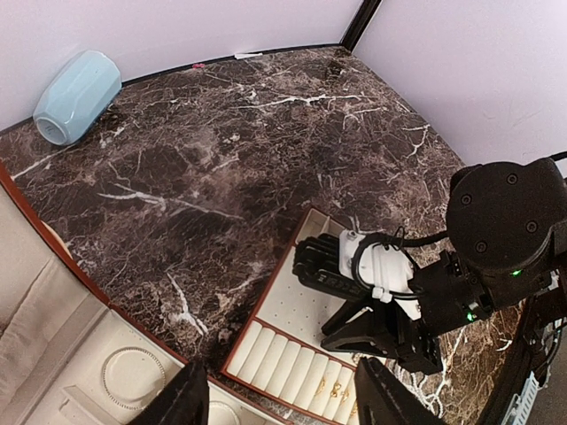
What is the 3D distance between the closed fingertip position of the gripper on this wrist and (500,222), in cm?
11.9

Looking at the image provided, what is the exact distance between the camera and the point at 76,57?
0.293m

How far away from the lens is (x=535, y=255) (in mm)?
101

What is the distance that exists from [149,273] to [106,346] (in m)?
0.085

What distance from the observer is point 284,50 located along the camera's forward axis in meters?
0.577

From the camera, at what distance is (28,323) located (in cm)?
14.4

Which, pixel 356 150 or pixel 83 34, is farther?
pixel 356 150

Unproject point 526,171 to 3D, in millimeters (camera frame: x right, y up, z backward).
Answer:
(124, 21, -114)

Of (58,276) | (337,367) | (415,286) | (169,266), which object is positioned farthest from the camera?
(169,266)

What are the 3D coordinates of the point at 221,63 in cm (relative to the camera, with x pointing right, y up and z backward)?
(-9.5, 26.5, -48.6)

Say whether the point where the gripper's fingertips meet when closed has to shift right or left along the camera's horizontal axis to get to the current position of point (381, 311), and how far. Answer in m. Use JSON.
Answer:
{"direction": "right", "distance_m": 0.076}

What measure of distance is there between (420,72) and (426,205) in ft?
1.292

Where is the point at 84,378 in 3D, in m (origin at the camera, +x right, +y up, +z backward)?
(-0.168, -0.145, -0.203)

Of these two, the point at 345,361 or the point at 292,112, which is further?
the point at 292,112

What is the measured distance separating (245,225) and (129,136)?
191mm

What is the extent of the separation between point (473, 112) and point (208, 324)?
0.696m

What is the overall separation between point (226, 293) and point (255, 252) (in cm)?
5.7

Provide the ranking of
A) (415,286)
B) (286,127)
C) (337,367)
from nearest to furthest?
1. (415,286)
2. (337,367)
3. (286,127)

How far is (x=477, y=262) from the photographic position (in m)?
0.120

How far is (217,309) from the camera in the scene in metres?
0.285

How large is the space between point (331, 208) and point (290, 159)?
88 millimetres

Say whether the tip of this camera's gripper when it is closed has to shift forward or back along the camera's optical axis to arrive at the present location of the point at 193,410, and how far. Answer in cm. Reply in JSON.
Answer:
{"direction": "back", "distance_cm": 2.9}

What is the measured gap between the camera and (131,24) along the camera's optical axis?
0.341 meters

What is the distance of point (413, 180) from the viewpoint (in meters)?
0.483

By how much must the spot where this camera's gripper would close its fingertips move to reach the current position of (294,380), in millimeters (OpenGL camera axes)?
(14, -98, -156)

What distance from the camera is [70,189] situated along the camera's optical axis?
11.52 inches
